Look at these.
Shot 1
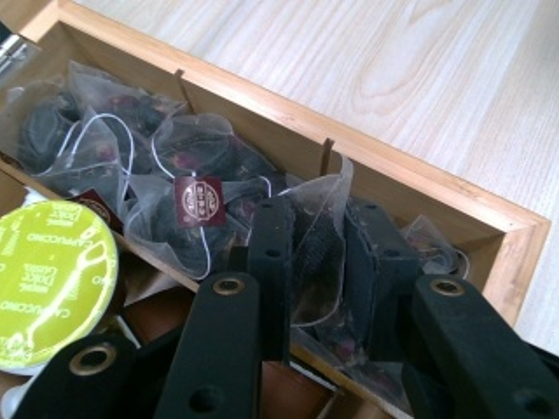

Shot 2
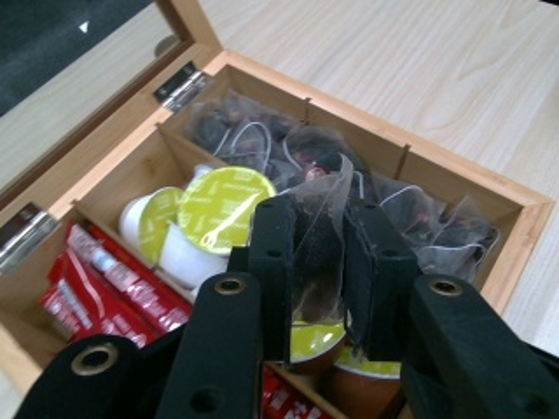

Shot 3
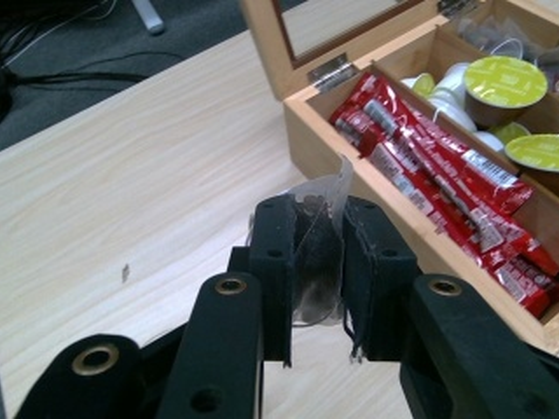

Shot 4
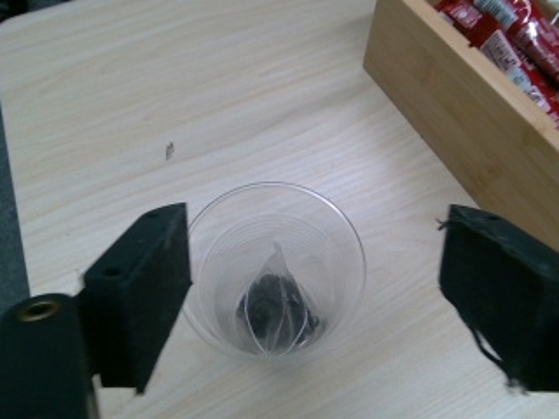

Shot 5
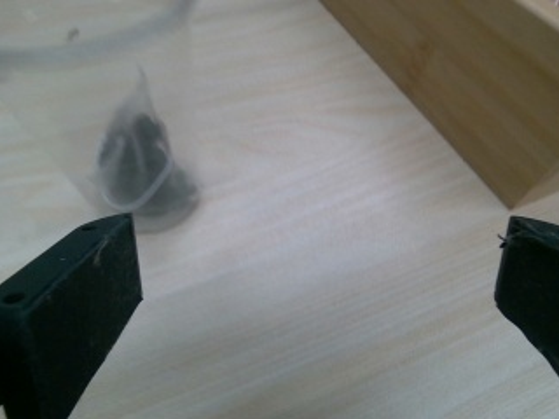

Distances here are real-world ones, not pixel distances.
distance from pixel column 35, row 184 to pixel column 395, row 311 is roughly 6.7 inches
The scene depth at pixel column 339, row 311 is 5.8 inches.
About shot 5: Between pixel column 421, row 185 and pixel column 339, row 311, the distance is 3.1 inches.
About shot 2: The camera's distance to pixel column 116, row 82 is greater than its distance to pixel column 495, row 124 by 2.7 inches.
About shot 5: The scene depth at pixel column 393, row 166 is 7.5 inches.
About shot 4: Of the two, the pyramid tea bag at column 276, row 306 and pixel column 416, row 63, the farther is pixel column 416, row 63.
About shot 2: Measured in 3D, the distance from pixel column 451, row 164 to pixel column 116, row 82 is 12.9 inches.
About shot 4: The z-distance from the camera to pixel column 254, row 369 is 8.3 inches.
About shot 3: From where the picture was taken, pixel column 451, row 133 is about 10.4 inches away.
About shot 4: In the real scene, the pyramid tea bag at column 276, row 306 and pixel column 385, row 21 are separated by 8.3 inches, point to point.
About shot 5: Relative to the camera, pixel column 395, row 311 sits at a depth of 5.8 inches.
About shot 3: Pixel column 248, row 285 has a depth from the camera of 2.9 inches.
